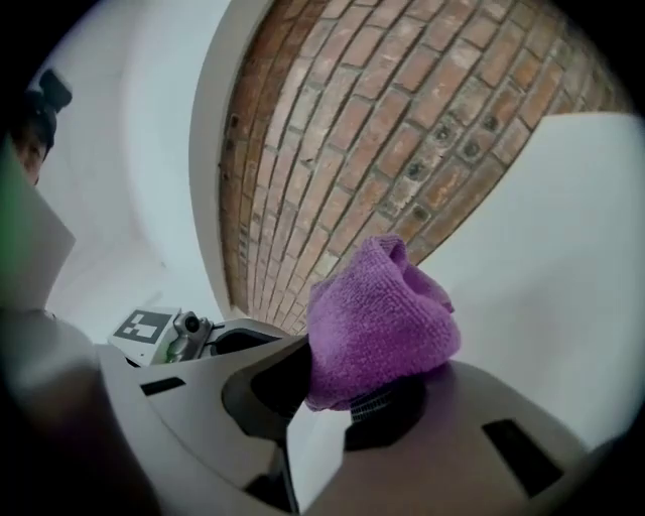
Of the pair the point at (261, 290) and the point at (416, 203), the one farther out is the point at (261, 290).
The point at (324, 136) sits two hundred eighty-seven millimetres from the camera.
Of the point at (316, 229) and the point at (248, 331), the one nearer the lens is the point at (248, 331).
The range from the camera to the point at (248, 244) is six hundred four millimetres.
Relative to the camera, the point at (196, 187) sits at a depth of three hundred sixty-one millimetres.
